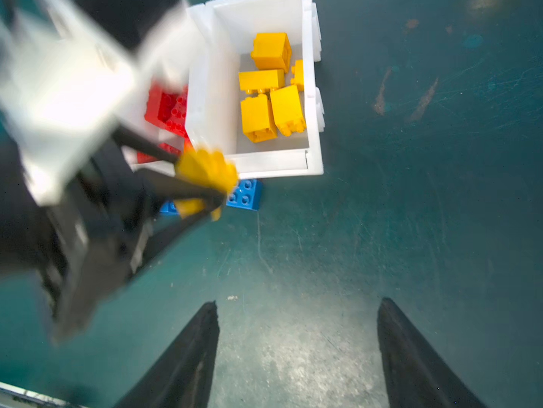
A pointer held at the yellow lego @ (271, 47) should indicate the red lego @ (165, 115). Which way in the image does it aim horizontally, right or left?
left
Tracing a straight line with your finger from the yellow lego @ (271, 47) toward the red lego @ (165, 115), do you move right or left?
left
